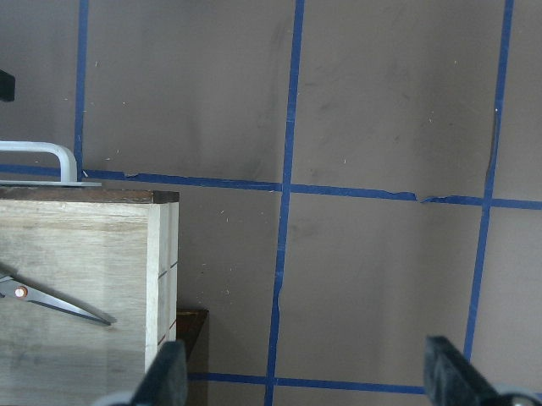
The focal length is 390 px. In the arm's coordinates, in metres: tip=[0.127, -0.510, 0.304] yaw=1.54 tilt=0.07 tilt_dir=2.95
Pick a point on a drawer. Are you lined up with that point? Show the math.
Drawer: pixel (84, 271)
Going straight down, the gripper lands at: (282, 244)
Gap right in the picture ≈ -0.180 m
Gap up in the picture ≈ -0.005 m
Picture right, in the arm's axes = (cos(yaw), sin(yaw)) = (cos(1.54), sin(1.54)) = (0.031, 1.000)
Picture up, in the arm's axes = (-sin(yaw), cos(yaw)) = (-1.000, 0.031)
Move = gap right × picture right + gap up × picture up = -0.180 × (0.031, 1.000) + (-0.005) × (-1.000, 0.031) = (-0.001, -0.180) m
Target = tip + move = (0.127, -0.510) + (-0.001, -0.180) = (0.126, -0.690) m
Distance to move = √((-0.001)² + (-0.180)²) = 0.180 m
Lined up (within 0.02 m)? 0.180 ≥ 0.02, so no
